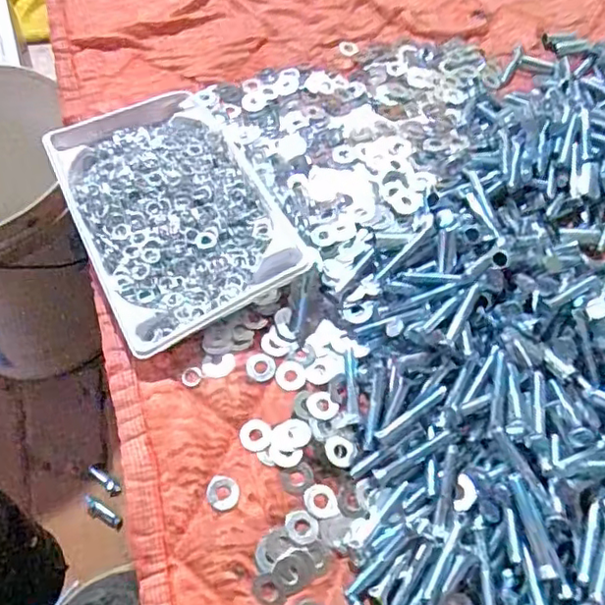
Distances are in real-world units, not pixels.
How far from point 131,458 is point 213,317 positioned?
114 millimetres

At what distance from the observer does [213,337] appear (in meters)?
0.470

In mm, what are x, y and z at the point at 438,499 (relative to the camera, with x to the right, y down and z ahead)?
(86, 125, 415)

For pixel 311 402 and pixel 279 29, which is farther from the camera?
pixel 279 29

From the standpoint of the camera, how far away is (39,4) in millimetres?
1145

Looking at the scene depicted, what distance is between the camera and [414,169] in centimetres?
51.6

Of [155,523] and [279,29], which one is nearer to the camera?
[155,523]

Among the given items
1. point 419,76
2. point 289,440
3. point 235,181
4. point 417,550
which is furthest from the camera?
point 419,76

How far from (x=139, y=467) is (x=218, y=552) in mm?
75

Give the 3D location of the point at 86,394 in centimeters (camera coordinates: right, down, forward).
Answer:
(-32.1, 13.5, 90.0)

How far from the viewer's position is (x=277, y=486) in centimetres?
42.4

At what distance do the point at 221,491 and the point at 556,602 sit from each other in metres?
0.205

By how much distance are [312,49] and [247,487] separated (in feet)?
1.436

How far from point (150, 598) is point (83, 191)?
31.0 cm

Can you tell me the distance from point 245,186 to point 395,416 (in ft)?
0.732

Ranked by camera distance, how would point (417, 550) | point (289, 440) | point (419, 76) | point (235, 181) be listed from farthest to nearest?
point (419, 76)
point (235, 181)
point (289, 440)
point (417, 550)

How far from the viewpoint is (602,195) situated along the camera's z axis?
53.3 centimetres

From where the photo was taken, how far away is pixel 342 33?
0.641 meters

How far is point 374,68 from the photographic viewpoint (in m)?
0.614

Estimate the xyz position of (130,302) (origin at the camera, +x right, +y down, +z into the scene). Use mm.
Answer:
(-133, 0, 463)

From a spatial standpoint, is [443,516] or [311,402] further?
[311,402]

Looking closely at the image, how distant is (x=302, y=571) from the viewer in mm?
400

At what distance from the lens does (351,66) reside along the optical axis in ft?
2.040
